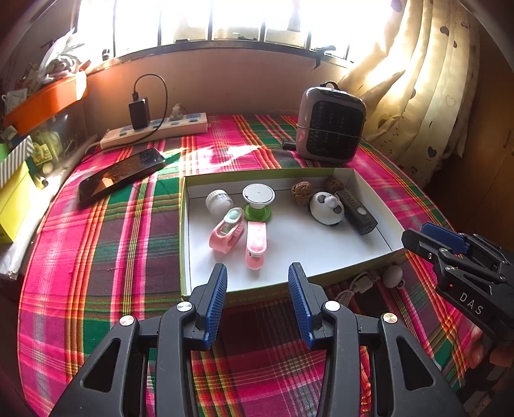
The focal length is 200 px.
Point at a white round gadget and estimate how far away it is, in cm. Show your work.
Position in the image: (327, 209)
Edge pixels: (310, 200), (343, 217)
Size in the image = √((343 - 310)² + (217 - 200)²) = 37 px
Physical size ≈ 4.5 cm
Depth = focal length · physical size / size in the image = 200 · 4.5 / 37 = 24.3 cm
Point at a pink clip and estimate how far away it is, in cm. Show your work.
Position in the image: (256, 235)
Edge pixels: (254, 269), (258, 222)
Size in the image = √((258 - 254)² + (269 - 222)²) = 47 px
Physical size ≈ 4.5 cm
Depth = focal length · physical size / size in the image = 200 · 4.5 / 47 = 19.1 cm
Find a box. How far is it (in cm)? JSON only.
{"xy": [332, 254], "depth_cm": 20.1}
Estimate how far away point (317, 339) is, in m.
0.06
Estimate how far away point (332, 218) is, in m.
0.22
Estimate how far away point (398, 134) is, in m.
0.56
